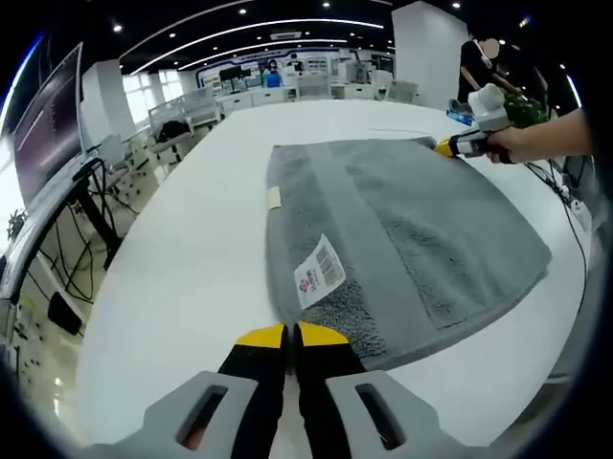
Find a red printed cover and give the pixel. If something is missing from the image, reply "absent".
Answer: absent
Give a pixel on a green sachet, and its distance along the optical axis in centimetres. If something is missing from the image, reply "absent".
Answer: absent
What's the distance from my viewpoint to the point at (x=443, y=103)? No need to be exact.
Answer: The camera is 193 centimeters from the point at (x=443, y=103).
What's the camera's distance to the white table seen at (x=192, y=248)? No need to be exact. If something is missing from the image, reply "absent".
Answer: Roughly 18 centimeters.
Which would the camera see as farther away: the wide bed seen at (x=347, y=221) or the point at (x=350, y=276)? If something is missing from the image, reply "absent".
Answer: absent
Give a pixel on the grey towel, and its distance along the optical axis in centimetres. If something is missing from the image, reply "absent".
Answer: (x=402, y=229), 16 centimeters
